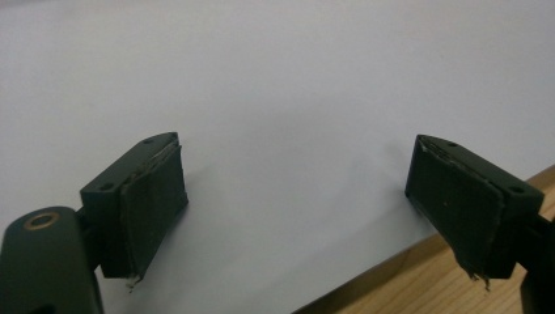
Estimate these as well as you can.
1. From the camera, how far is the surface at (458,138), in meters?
0.118 m.
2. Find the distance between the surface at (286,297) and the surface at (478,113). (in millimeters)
116 mm.
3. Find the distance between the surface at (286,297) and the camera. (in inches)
3.3 in.
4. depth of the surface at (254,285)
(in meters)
0.085 m.
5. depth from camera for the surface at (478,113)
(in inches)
5.0 in.
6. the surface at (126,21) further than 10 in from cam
Nope.
